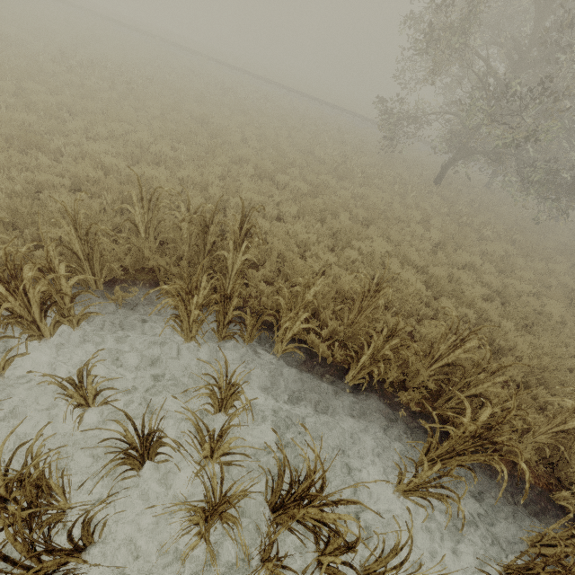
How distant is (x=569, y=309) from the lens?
927cm

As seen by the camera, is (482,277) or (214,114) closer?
(482,277)

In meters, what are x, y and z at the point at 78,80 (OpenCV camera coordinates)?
(-8.29, -8.22, 11.41)

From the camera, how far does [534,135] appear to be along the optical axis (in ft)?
33.2

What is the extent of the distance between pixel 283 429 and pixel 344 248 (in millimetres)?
5531

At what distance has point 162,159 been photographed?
28.4 feet

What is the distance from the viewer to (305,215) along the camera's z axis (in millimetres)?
9055

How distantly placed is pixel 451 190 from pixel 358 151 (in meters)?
6.03

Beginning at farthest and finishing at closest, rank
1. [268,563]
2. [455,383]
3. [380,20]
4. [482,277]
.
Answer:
[380,20] > [482,277] > [455,383] > [268,563]

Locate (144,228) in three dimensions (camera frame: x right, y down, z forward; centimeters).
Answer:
(-234, -96, 469)

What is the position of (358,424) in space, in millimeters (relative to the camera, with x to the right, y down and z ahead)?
(1154, 2213, 4645)

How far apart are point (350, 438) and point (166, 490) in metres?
2.64

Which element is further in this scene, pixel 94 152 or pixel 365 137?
pixel 365 137

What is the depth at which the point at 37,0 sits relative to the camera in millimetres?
23906

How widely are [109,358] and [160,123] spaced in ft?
30.8

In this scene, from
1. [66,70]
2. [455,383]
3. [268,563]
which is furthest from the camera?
[66,70]

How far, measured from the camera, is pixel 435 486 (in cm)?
339

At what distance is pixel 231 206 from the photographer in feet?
25.8

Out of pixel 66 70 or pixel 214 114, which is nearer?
pixel 66 70

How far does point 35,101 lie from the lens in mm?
9047

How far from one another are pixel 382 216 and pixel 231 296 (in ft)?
28.0

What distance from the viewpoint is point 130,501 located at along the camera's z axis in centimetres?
337
